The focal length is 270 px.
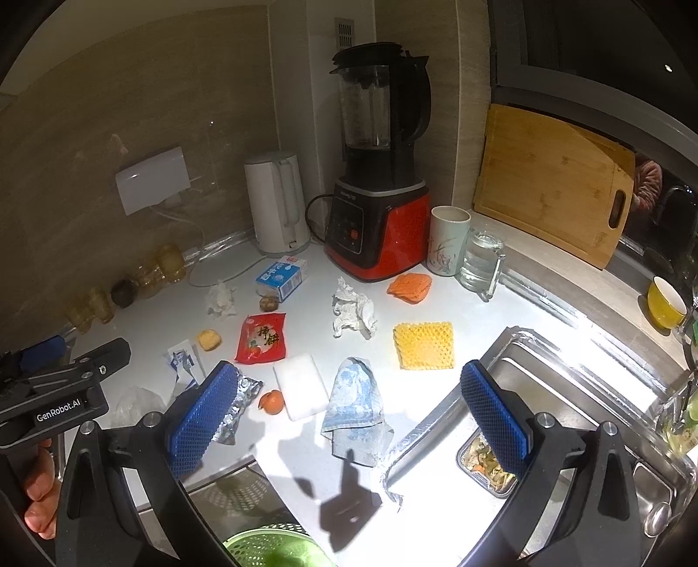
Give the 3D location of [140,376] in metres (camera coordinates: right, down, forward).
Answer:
(-0.398, 0.172, 0.380)

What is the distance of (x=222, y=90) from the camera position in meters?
0.499

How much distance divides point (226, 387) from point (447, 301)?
0.479 m

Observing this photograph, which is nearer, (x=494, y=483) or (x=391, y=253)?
(x=494, y=483)

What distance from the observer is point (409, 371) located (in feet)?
1.288

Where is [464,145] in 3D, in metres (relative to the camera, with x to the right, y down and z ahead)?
(0.259, -0.313, 0.500)

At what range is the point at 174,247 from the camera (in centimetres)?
59.5

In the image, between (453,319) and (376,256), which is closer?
(453,319)

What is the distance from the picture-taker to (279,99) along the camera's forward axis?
1.912 ft

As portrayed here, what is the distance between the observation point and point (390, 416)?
336 mm

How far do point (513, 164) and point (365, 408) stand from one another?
0.613 metres

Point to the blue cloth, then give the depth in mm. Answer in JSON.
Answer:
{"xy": [354, 406], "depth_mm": 330}

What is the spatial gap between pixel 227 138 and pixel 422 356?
0.689 metres

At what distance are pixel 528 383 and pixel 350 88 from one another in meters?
0.674

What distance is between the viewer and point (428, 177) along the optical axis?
58.5cm

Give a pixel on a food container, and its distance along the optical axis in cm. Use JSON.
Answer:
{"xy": [484, 457], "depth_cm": 27.1}

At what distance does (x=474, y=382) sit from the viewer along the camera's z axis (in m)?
0.097

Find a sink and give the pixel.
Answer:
(570, 398)

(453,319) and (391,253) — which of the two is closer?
(453,319)

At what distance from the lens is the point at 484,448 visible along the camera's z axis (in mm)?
281
